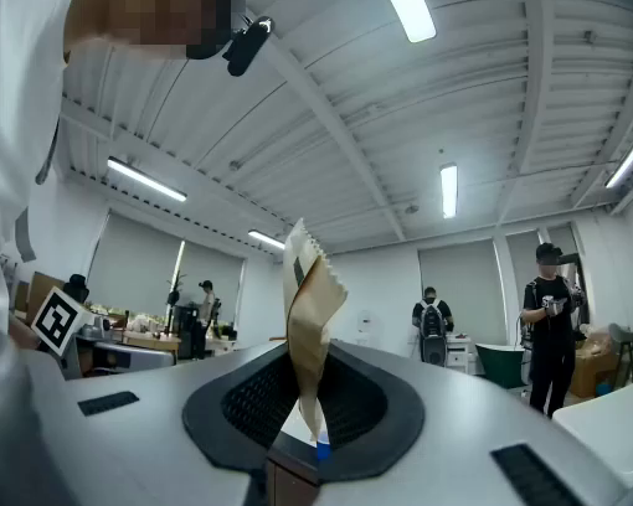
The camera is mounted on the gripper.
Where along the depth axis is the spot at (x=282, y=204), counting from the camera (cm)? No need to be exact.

307 cm

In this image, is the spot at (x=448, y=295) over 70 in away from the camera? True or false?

True

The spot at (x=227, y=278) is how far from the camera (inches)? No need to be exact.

181 in

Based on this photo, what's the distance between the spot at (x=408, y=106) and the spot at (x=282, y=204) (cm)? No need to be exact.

230 cm

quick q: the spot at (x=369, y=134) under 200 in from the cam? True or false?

True

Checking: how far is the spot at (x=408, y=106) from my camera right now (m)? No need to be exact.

1.34 m

